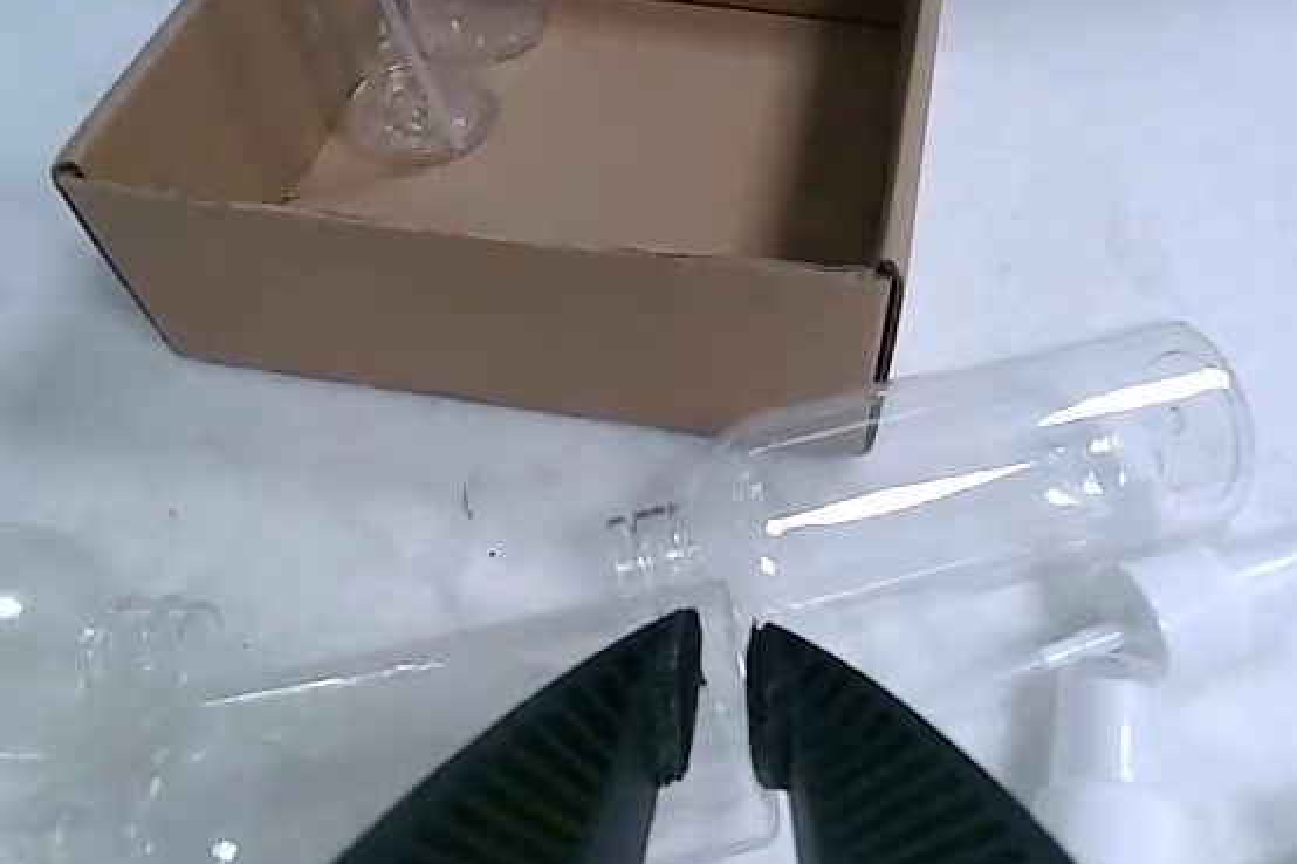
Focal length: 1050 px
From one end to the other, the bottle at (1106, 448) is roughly 13.8 cm.
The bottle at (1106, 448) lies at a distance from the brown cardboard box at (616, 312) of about 10.4 cm.
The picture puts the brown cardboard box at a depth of 18.7 cm.
